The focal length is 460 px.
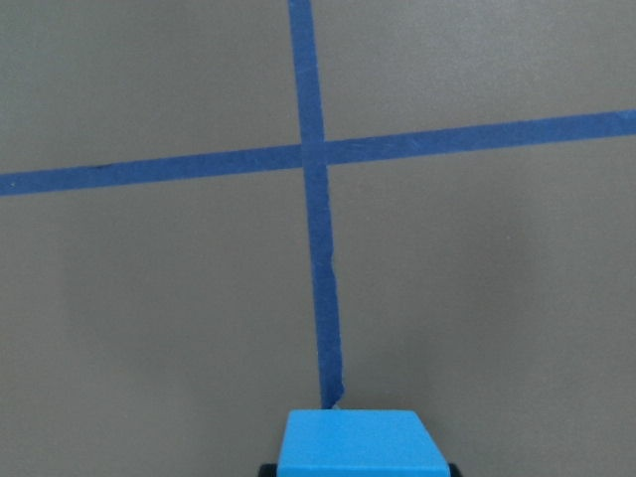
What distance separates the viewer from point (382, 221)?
0.188 m

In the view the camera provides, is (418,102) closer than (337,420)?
No

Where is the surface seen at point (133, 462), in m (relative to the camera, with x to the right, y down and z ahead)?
(-0.079, 0.096, 0.195)

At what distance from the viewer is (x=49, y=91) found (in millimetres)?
206

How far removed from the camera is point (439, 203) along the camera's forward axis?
0.186 metres

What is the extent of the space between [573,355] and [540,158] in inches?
3.08

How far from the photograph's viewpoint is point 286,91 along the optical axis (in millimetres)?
194

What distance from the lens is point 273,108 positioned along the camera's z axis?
0.195 meters

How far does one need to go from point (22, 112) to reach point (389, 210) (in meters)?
0.170

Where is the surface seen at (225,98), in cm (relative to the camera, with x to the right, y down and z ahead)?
(-4.0, -5.9, 19.7)

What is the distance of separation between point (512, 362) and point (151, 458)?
0.155 meters

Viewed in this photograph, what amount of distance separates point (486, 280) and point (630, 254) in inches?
2.19

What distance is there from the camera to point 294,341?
19.0cm

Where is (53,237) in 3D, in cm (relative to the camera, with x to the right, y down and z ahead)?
(-11.8, 0.0, 20.3)

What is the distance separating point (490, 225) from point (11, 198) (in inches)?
8.22

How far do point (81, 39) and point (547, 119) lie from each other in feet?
0.667

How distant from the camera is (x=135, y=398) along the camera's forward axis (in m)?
0.196

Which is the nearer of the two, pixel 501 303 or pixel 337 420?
pixel 337 420

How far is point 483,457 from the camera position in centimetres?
18.0

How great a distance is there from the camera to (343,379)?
0.187m

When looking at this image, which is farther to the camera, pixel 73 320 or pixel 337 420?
pixel 73 320
